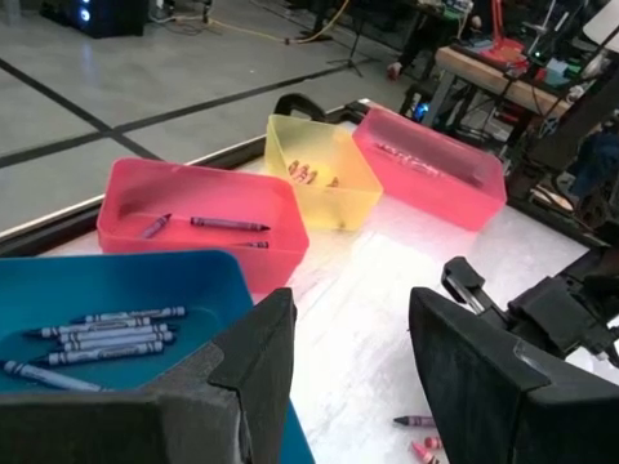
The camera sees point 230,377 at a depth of 6.2 cm.
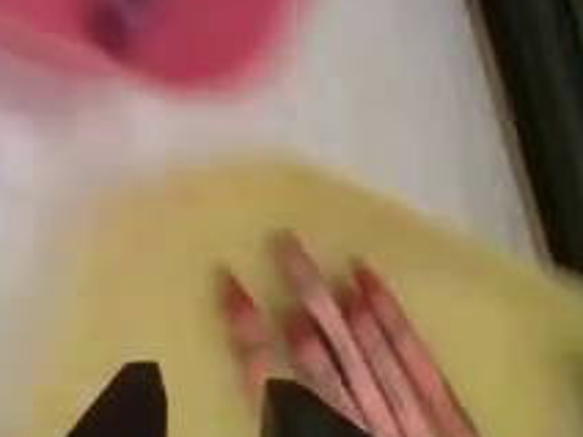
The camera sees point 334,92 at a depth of 24.7 cm.
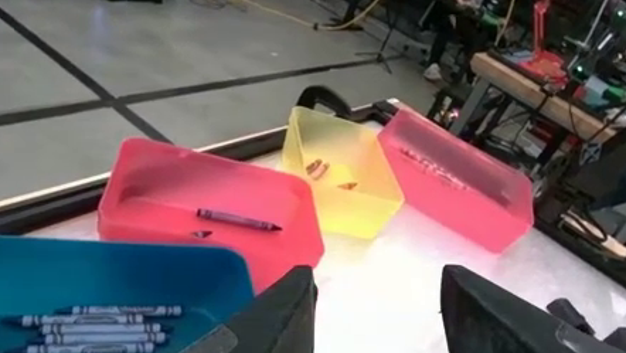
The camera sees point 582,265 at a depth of 71.7 cm.
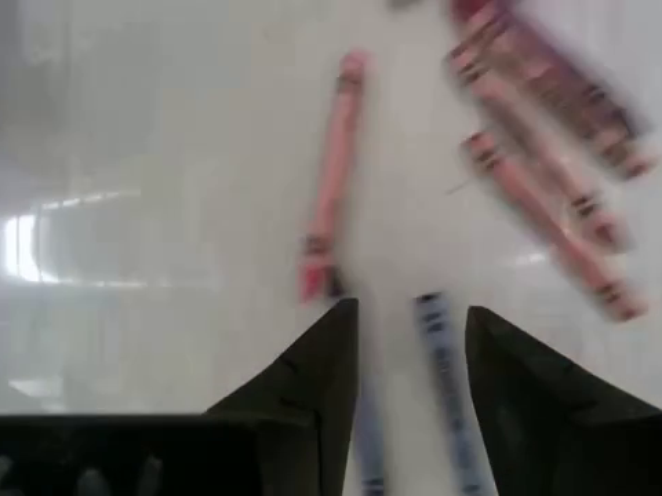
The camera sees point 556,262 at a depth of 15.2 cm.
